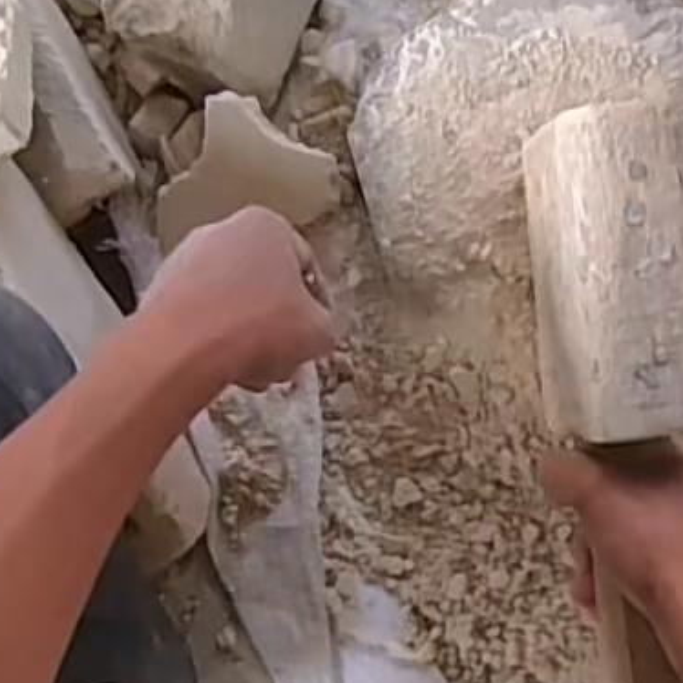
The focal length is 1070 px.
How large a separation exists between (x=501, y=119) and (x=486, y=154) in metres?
0.019

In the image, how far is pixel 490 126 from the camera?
0.538 meters

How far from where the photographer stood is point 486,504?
22.19 inches

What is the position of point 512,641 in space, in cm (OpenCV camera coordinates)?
(9.1, 16.0, 56.6)

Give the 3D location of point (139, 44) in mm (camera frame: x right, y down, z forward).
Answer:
(-104, -152, 549)

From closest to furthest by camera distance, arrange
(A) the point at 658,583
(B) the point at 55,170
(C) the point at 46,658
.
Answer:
1. (C) the point at 46,658
2. (A) the point at 658,583
3. (B) the point at 55,170

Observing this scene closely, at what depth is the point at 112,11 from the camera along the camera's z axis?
0.547 metres

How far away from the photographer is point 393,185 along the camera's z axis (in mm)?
543

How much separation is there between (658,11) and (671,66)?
0.029 m

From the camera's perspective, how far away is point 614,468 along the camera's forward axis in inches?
17.50

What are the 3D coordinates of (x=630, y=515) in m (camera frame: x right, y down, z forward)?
(0.117, 0.070, 0.429)

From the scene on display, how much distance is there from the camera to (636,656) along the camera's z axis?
1.500 ft

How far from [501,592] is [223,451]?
0.542ft

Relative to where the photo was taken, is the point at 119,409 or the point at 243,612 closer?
the point at 119,409

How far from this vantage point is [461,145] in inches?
21.20

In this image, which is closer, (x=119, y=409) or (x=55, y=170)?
(x=119, y=409)

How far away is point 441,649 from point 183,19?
35.1cm

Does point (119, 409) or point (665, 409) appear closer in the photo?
point (119, 409)

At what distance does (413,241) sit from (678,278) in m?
0.154

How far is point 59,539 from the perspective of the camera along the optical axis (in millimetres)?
325

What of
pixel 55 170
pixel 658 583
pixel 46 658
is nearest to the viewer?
pixel 46 658

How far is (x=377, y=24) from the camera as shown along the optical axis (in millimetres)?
598

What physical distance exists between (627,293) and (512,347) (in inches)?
4.70
